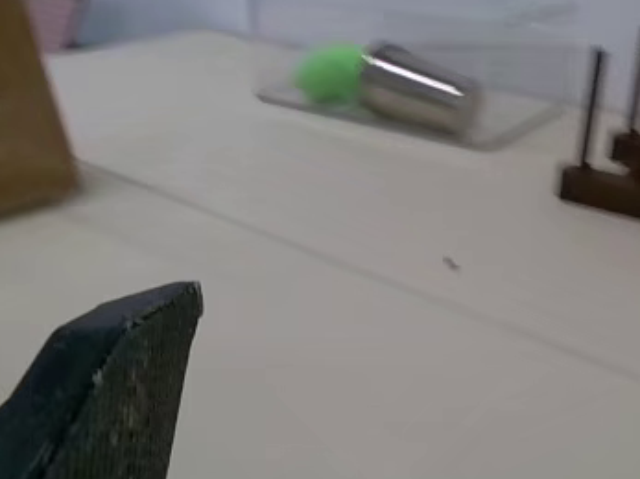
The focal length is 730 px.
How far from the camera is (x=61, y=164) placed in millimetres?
449

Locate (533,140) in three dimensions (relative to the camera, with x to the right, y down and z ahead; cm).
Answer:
(15.9, -7.4, 53.2)

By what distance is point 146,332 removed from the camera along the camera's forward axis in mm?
84

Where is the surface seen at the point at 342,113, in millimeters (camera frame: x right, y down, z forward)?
(19, -102, 590)

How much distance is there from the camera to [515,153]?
0.510 m

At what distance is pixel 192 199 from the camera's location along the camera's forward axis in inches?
17.57

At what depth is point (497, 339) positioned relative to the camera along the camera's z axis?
1.010 feet

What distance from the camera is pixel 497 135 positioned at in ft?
1.791

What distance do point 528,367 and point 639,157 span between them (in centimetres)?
24.6

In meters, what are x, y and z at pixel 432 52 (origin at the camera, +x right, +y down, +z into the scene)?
(0.086, -0.143, 0.549)

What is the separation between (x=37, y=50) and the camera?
17.25 inches

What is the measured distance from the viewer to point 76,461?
0.219ft

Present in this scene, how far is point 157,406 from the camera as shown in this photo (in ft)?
0.286
